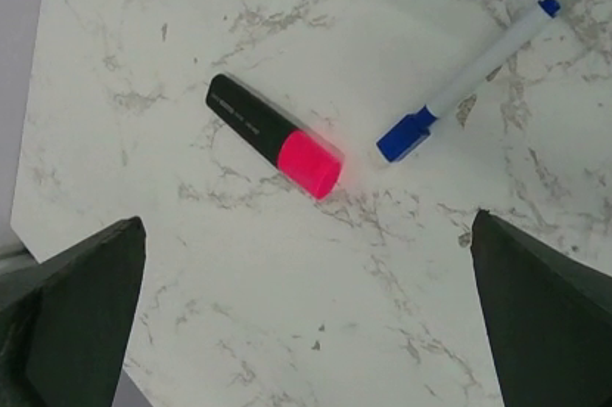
**I want a half-size crop that includes the blue-capped pen seen at (468, 83). Which half do I discard, right or left?
A. right
B. left**
B. left

**Would a gripper moving from the blue-capped pen seen at (468, 83) to the pink black-capped highlighter seen at (273, 157) need to go rightward in the frame?
A. no
B. yes**
A. no

**If your eyes travel down the frame, which of the blue-capped pen seen at (468, 83) or the pink black-capped highlighter seen at (273, 157) is the final one they meet?
A. the blue-capped pen
B. the pink black-capped highlighter**
B. the pink black-capped highlighter

